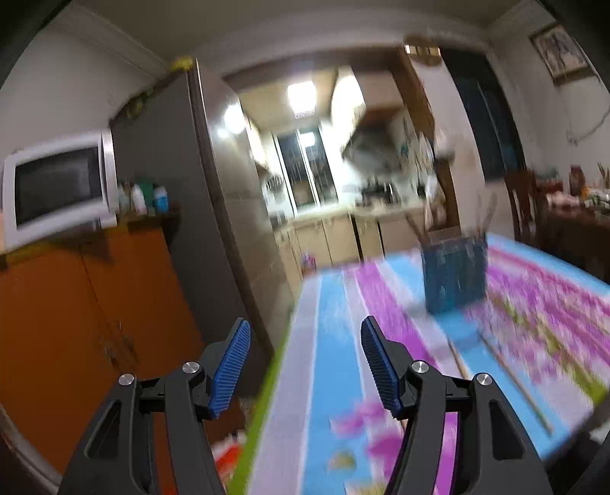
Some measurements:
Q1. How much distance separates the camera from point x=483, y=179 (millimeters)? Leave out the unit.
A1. 1370

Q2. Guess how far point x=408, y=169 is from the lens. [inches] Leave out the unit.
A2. 81.0

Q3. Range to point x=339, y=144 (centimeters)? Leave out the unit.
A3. 313.4

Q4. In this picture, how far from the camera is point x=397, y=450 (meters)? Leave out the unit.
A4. 0.179

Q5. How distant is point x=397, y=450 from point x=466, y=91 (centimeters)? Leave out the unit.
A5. 237.2

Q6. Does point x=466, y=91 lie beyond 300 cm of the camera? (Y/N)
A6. N

